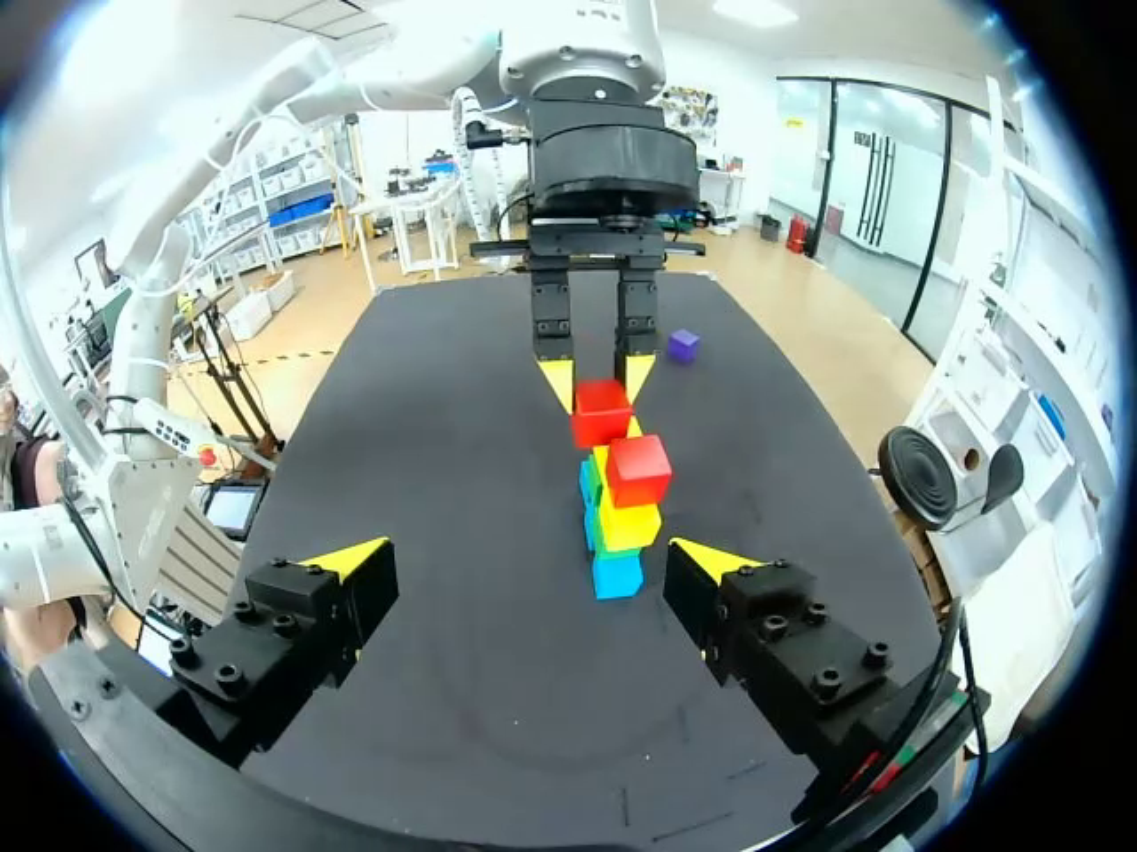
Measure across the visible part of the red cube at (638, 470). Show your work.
Actual span ≈ 3.9 cm
Opposite edges: (634, 438), (643, 505)
Span in pixels = √((643 − 634)² + (505 − 438)²) = 68 px
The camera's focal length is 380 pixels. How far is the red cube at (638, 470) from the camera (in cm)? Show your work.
Depth = focal length × actual span / span in pixels = 380 × 3.9 / 68 = 21.8 cm
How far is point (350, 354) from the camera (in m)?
0.51
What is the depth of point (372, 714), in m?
0.18
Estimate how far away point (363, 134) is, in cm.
294.9
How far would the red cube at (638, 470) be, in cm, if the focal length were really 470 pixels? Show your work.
Depth = focal length × actual span / span in pixels = 470 × 3.9 / 68 = 27.0 cm
